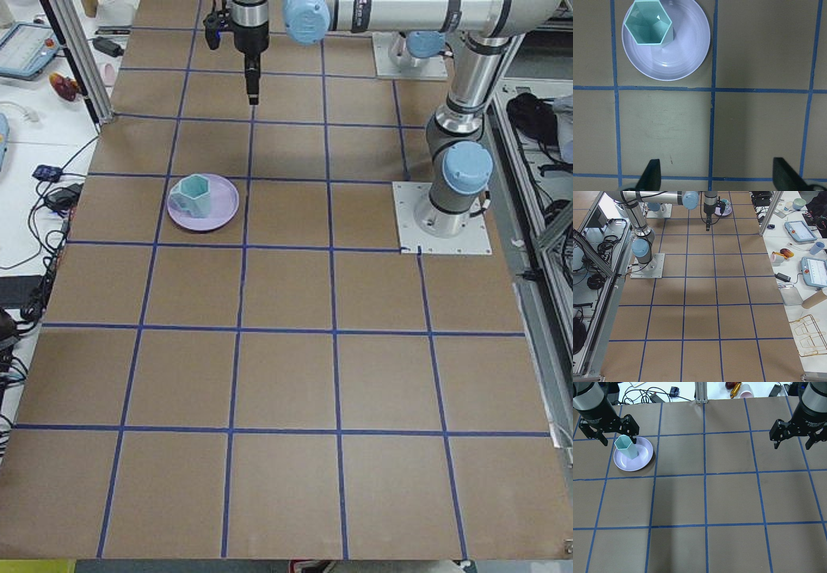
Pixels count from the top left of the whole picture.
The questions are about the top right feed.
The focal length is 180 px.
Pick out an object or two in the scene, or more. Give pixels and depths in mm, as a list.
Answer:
- cup [648,21]: 409 mm

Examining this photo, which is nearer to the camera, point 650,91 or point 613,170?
point 650,91

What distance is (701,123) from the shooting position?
47.0cm

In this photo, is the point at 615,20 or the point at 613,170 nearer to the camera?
the point at 615,20

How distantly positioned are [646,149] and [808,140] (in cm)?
42.1

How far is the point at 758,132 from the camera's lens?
1.550 ft

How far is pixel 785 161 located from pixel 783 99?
0.355m

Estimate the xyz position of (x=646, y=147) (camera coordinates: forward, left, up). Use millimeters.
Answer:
(480, 144, -133)

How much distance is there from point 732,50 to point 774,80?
12.8 centimetres

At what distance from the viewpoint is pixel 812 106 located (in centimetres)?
46.1

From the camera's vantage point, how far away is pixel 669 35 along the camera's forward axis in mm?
370

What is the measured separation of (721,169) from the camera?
1.598 feet

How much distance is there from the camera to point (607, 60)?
44.9 cm

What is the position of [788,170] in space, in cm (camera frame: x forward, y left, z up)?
(12.3, -5.8, -5.0)

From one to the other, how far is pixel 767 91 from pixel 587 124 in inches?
18.28

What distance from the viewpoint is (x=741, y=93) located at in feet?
1.501

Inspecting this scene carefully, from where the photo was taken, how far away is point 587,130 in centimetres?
47.4
